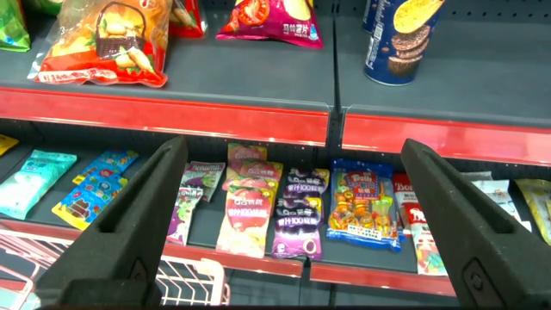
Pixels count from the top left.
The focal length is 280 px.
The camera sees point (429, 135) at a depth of 32 cm.
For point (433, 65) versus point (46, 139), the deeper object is point (46, 139).
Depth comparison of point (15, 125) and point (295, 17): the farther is point (15, 125).
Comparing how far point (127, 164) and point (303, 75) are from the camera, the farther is point (127, 164).
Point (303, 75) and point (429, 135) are 17 cm apart.
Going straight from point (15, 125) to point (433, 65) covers 116 cm.
